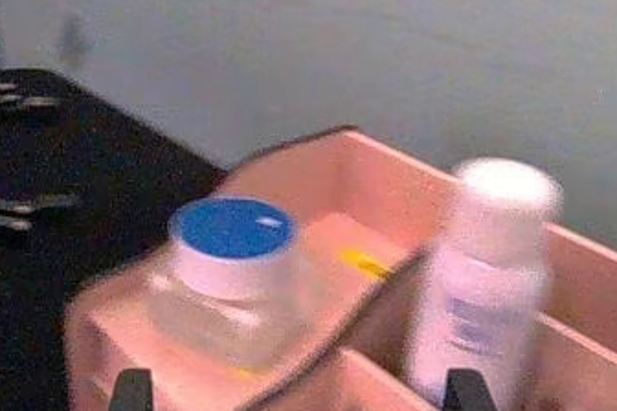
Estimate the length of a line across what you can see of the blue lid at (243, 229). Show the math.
Physical size ≈ 5.4 cm
Edges: (169, 229), (294, 229)
Apparent size = 294 - 169 = 125 px
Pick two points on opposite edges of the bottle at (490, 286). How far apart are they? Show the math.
Physical size ≈ 4.3 cm
Edges: (425, 270), (544, 300)
Apparent size = sqrt((544 - 425)^2 + (300 - 270)^2) = 123 px
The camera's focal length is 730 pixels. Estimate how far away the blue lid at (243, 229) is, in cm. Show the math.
Depth = focal length * physical size / apparent size = 730 * 5.4 / 125 = 31.5 cm
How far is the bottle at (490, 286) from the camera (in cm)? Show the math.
Depth = focal length * physical size / apparent size = 730 * 4.3 / 123 = 25.5 cm
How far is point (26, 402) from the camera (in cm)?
40.1
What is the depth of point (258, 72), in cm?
61.8
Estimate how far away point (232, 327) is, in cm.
30.9
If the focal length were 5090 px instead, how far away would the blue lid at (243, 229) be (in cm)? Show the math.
Depth = focal length * physical size / apparent size = 5090 * 5.4 / 125 = 219.9 cm
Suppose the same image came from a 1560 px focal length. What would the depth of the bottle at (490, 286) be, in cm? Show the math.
Depth = focal length * physical size / apparent size = 1560 * 4.3 / 123 = 54.5 cm
